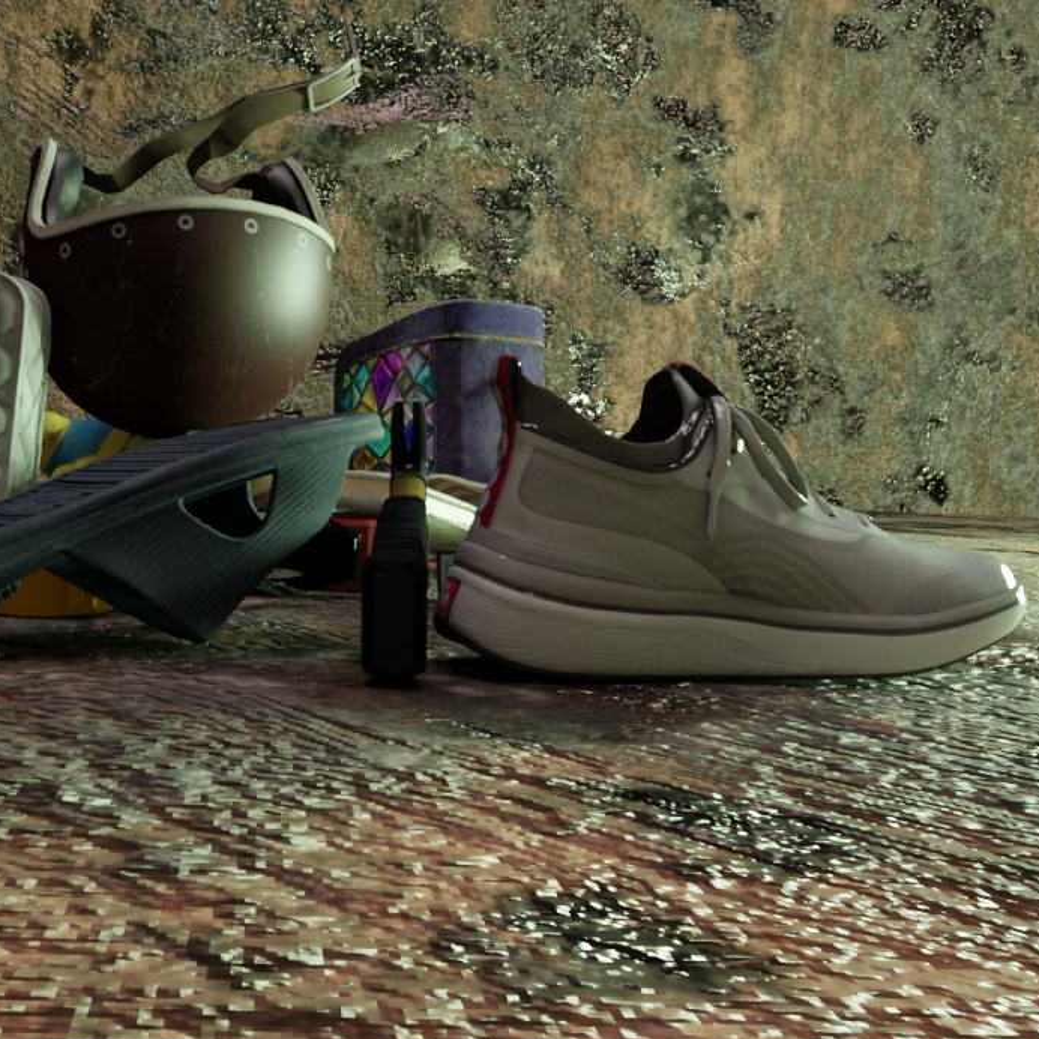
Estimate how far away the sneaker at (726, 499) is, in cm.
58.4
